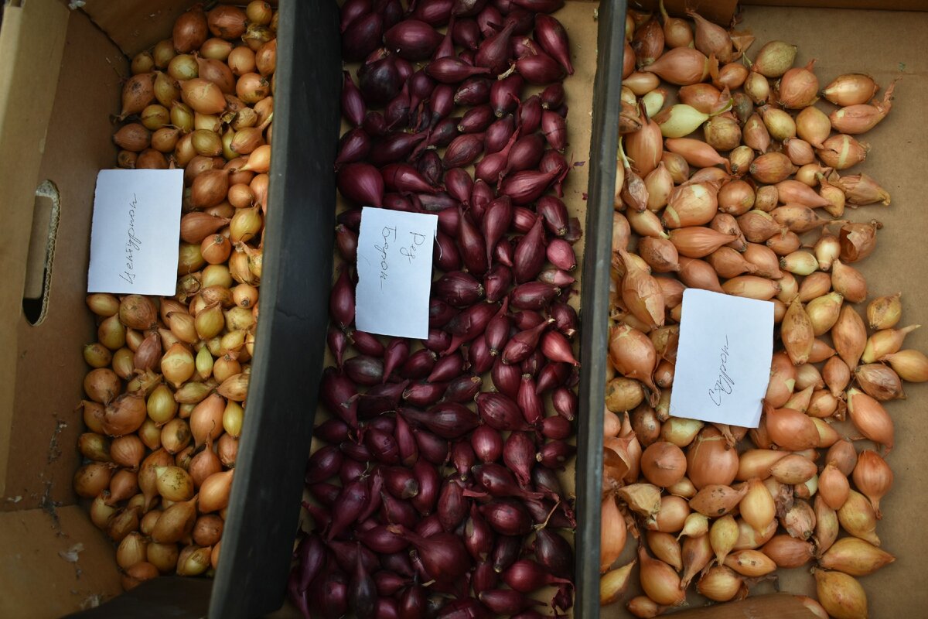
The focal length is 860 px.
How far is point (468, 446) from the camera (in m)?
0.52
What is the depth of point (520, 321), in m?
0.52
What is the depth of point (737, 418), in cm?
53.6
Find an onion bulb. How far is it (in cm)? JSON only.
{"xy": [660, 580], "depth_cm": 51.4}
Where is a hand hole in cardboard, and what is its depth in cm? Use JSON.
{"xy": [41, 252], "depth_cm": 52.3}
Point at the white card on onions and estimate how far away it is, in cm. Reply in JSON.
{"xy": [722, 358], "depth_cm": 53.8}
